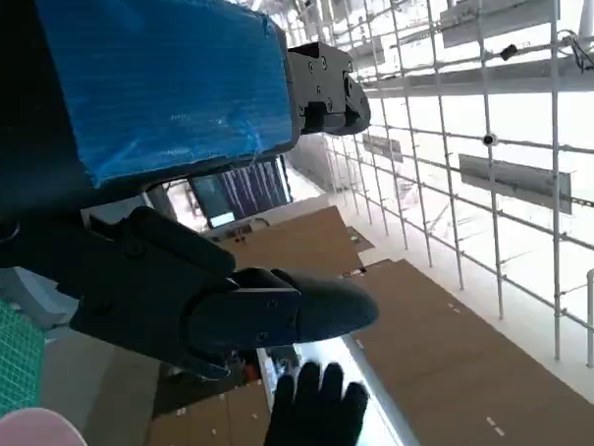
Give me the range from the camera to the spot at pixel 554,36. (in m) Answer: 2.3
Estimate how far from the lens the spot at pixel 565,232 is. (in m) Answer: 2.7
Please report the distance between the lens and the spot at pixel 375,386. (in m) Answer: 2.4
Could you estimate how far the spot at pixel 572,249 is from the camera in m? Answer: 2.7
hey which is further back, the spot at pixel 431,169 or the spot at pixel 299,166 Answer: spot at pixel 299,166
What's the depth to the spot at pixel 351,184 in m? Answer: 5.6
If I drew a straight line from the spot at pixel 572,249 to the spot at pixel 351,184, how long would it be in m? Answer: 3.2
